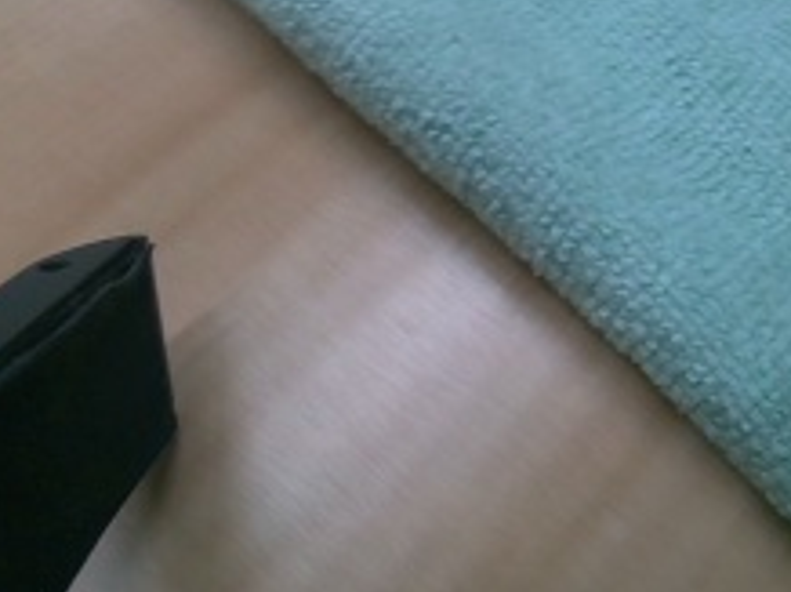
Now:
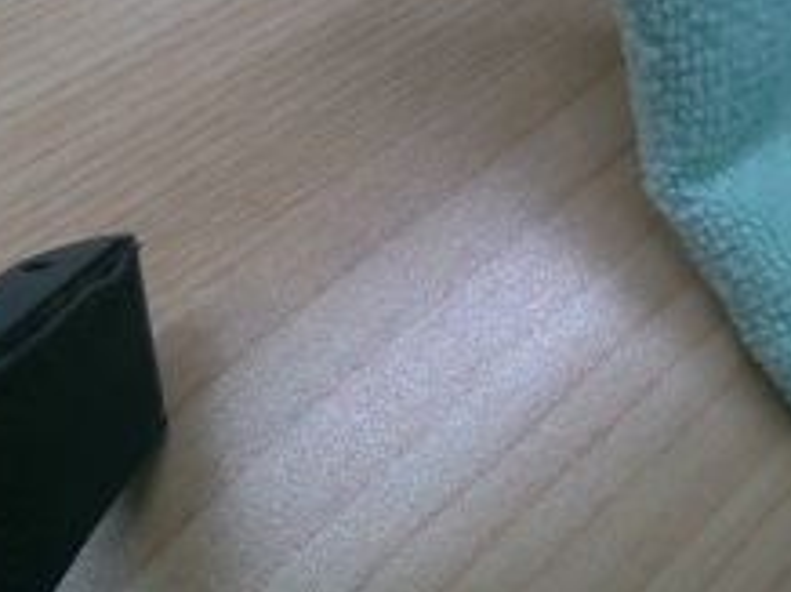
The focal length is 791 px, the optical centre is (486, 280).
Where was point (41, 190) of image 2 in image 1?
out of view
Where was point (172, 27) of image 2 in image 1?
out of view
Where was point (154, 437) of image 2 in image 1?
on the gripper
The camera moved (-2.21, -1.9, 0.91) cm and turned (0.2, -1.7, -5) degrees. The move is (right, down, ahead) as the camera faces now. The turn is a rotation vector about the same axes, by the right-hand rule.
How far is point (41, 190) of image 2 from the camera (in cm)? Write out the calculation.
In image 1: out of view, so can't triangulate
Depth ≈ 10.7 cm
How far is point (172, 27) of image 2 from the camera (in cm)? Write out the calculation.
In image 1: out of view, so can't triangulate
Depth ≈ 11.9 cm
